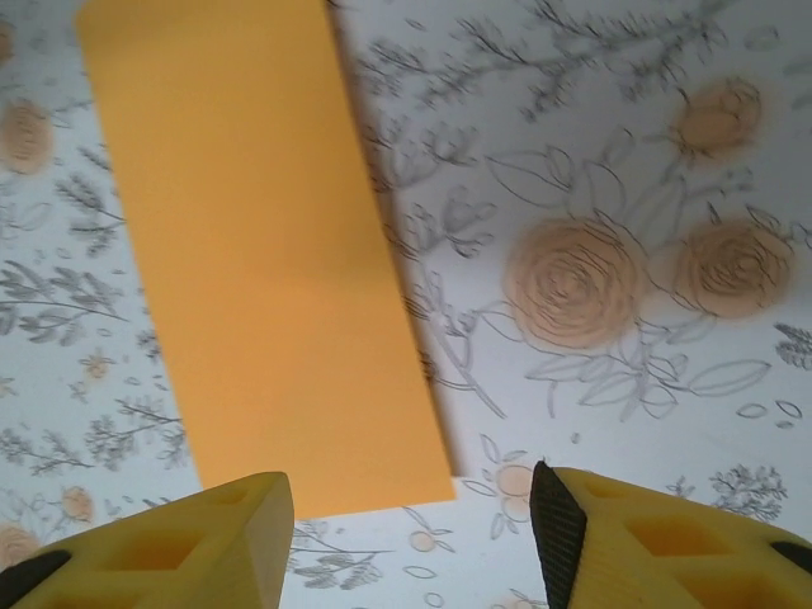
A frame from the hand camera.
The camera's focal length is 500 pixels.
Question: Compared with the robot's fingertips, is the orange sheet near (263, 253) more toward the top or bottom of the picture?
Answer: The orange sheet near (263, 253) is closer to the top edge than the robot's fingertips.

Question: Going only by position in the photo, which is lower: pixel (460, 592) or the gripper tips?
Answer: In the photo, pixel (460, 592) appears lower than the gripper tips.

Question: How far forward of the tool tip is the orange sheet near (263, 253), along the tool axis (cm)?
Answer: About 9.7 centimeters along the axis.

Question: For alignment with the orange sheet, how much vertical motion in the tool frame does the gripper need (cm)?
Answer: Nudge it 1.4 centimeters up.

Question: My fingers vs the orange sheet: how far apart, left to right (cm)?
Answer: About 5.2 centimeters left.

